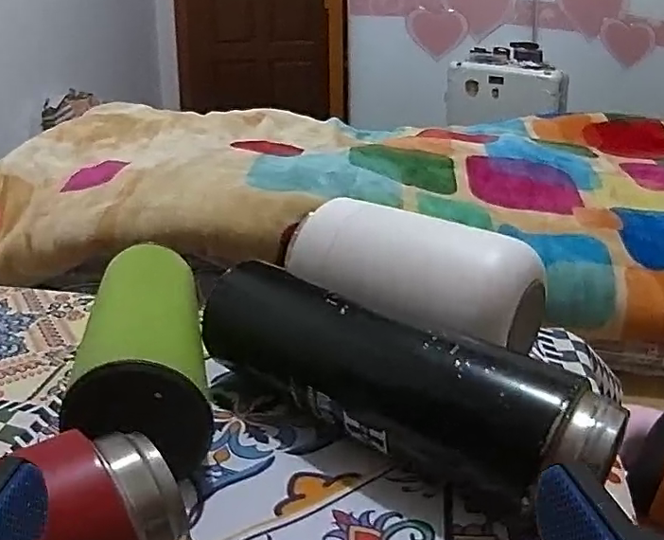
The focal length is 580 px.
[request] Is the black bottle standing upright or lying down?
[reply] The black bottle is lying on its side.
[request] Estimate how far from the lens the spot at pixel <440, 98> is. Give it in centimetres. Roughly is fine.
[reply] ~210 centimetres
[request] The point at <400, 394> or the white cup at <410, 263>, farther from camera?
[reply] the white cup
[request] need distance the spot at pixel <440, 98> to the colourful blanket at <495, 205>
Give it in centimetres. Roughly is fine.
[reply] ~151 centimetres
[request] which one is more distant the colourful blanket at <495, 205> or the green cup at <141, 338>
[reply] the colourful blanket
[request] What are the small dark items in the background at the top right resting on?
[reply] They are resting on top of a white case-like object.
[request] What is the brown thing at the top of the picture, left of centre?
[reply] A wooden door
